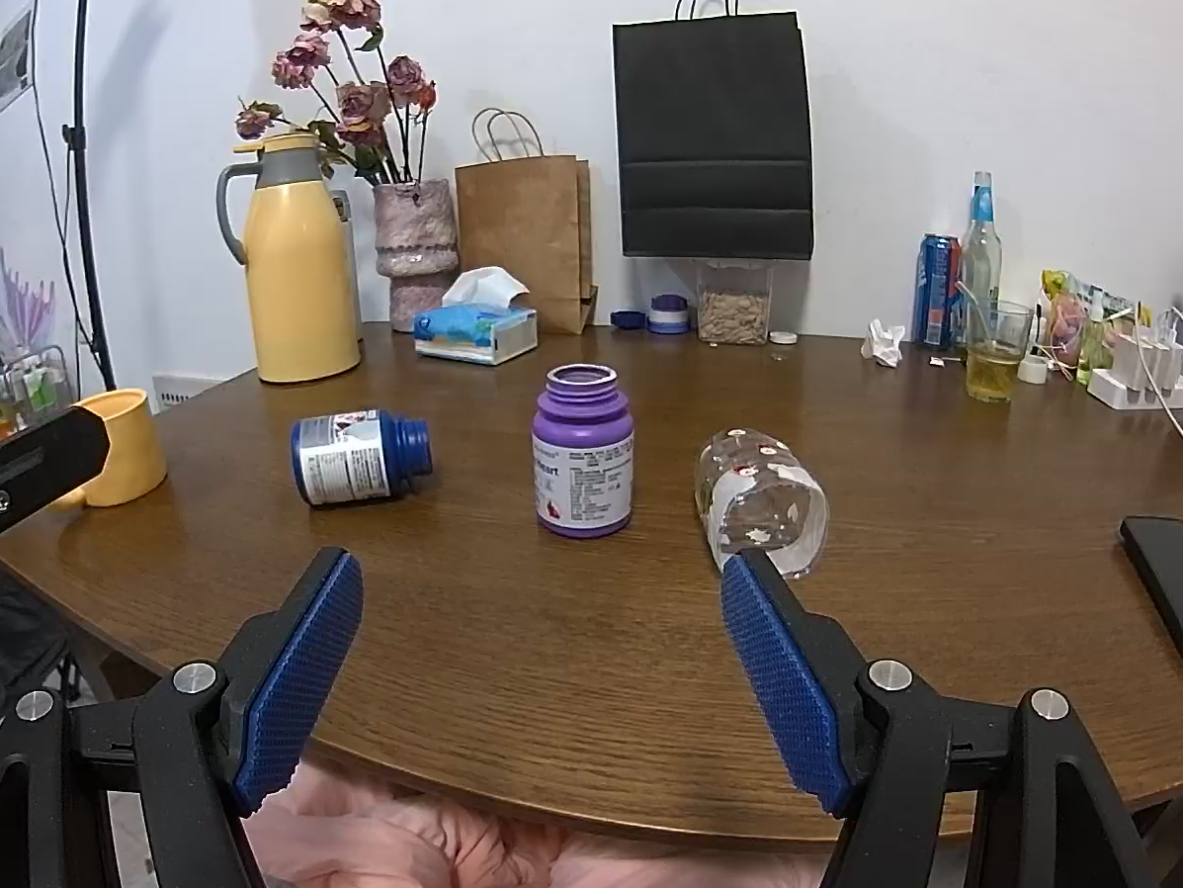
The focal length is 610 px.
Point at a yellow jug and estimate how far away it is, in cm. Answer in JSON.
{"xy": [291, 253], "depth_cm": 67.4}
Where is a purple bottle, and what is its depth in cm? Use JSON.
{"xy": [581, 427], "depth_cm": 35.5}
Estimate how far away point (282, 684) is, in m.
0.075
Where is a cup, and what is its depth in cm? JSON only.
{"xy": [998, 329], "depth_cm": 52.8}
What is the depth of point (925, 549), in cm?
32.4
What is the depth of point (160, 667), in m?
0.257
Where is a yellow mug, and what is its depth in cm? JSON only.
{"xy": [136, 463], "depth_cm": 43.0}
